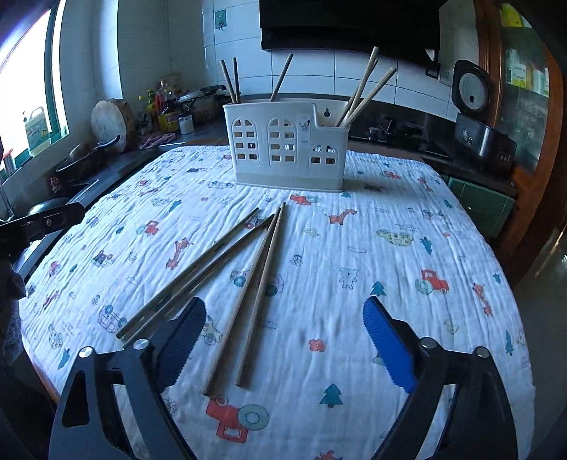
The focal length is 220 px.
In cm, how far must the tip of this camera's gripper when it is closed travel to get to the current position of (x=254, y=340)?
6.2

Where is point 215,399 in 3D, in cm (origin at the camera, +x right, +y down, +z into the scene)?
(-4.9, 11.7, 12.5)

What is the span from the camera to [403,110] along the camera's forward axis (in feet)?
2.83

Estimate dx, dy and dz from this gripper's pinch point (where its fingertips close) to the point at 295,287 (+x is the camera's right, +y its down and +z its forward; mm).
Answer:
(11, 8, 75)

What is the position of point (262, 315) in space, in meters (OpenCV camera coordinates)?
(-0.018, 0.065, 0.183)

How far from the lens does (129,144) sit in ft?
2.46

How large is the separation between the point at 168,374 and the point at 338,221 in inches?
10.05

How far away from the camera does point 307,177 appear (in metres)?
0.33

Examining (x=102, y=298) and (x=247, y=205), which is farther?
(x=247, y=205)

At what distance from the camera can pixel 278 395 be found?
0.424 feet

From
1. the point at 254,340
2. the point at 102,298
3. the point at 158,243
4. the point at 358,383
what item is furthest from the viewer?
the point at 158,243

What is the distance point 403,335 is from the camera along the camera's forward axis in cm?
7.0

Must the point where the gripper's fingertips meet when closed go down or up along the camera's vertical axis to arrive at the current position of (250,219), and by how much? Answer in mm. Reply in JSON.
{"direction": "up", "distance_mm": 65}

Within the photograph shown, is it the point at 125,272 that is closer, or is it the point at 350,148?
the point at 125,272

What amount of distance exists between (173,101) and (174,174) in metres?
0.68

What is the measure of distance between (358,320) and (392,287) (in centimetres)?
5.5

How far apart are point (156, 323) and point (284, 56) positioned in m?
1.24

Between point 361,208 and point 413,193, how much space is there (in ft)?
0.46

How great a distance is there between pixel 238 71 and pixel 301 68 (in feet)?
1.14

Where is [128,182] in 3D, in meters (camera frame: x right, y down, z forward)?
(-0.405, -0.155, 0.454)

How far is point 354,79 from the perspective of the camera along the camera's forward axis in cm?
84.6

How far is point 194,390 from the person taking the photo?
5.08 inches

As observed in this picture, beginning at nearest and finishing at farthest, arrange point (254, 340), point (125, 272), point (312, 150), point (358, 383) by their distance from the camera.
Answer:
1. point (358, 383)
2. point (254, 340)
3. point (125, 272)
4. point (312, 150)

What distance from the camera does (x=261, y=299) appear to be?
7.66 inches

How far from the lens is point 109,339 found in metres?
0.15

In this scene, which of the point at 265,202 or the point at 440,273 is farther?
the point at 265,202

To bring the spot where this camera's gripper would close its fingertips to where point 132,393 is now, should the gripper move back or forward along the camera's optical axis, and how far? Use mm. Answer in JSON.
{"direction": "back", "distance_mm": 88}
